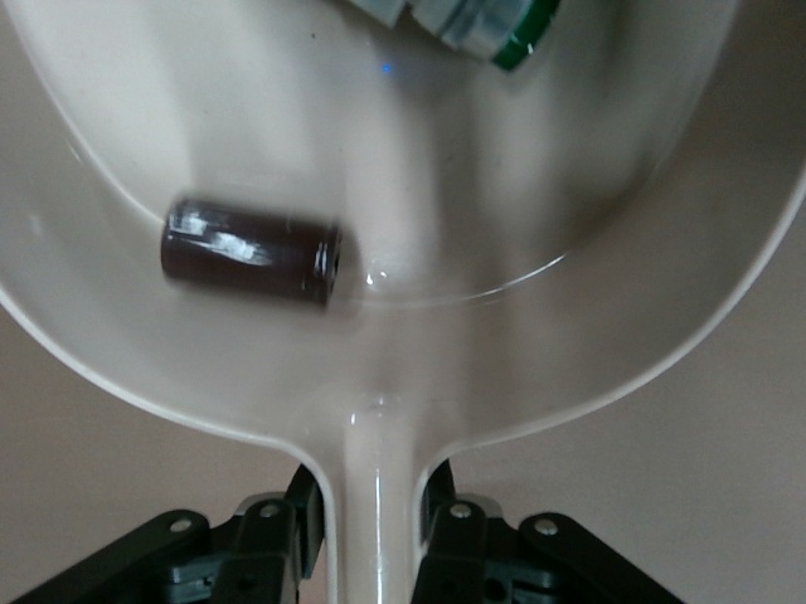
Question: Give an estimate of the overall length of the dark maroon capacitor. Answer in cm.
Answer: 5.9

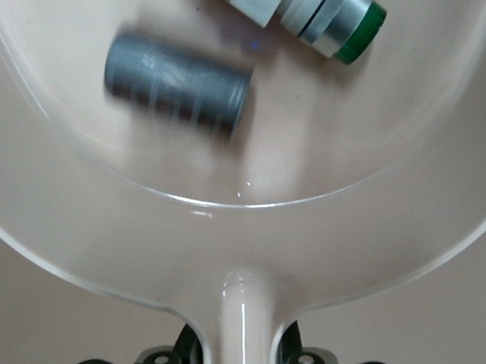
Question: Give an estimate of the overall length of the cylinder. Answer in cm.
Answer: 5.8

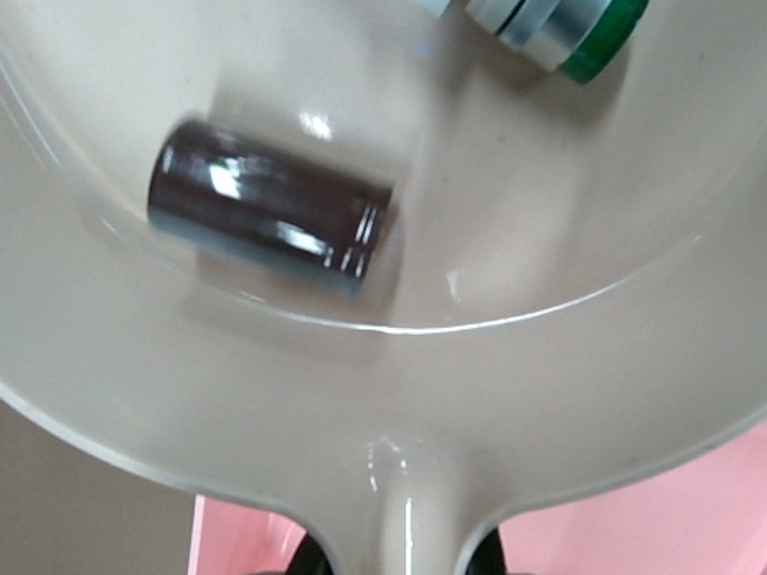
Question: Give an estimate of the overall length of the dark cylinder. Answer in cm.
Answer: 5.7

